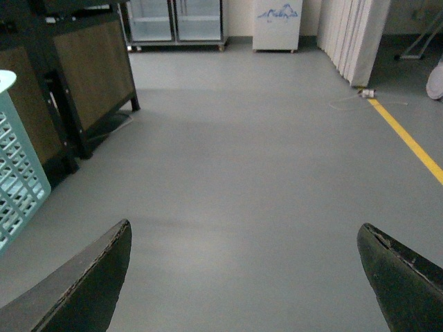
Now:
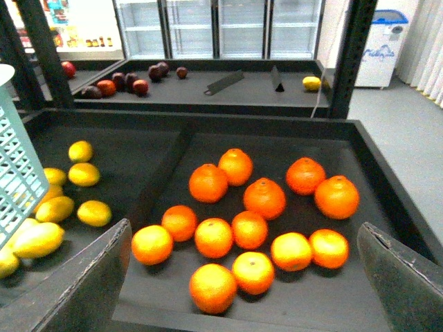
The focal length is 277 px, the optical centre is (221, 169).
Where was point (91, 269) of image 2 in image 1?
on the gripper
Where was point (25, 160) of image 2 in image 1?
[26, 163]
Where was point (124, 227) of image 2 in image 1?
on the gripper
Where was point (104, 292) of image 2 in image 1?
on the gripper
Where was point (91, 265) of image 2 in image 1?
on the gripper
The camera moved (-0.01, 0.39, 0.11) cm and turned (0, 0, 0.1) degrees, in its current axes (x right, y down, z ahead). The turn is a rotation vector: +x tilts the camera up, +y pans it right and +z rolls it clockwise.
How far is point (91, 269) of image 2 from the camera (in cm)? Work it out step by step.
In image 1: it moves with the camera, so can't triangulate
Estimated depth: about 7.4 cm
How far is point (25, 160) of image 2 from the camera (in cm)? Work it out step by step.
In image 1: (26, 163)
Lens distortion: small
With the camera's turn undone = (26, 163) rotated by (0, 0, -0.1) degrees = (26, 163)
Parallax in y = 163 - 160 = 3 px, too small to triangulate
Estimated depth: about 42.7 cm
